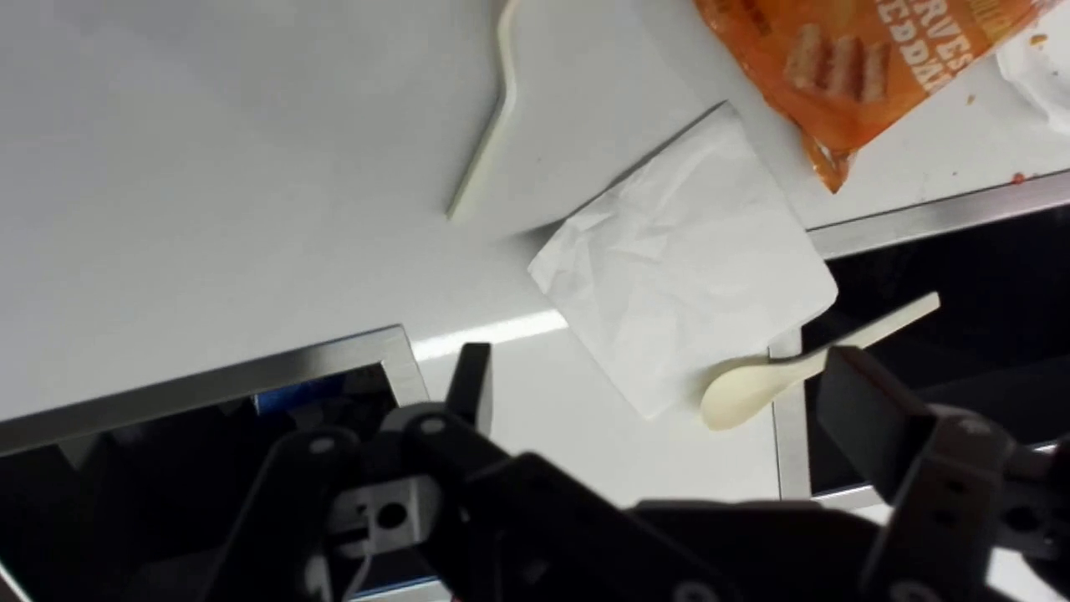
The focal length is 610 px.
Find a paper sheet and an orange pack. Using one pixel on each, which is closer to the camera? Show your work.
Paper sheet: at (681, 272), depth ≈ 30.7 cm
Orange pack: at (845, 59), depth ≈ 22.0 cm
Comparison: 22.0 < 30.7
Closer: orange pack
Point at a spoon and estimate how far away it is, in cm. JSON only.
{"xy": [741, 391], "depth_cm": 33.4}
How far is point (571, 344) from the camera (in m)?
0.324
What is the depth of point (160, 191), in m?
0.280
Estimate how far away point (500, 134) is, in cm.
27.3
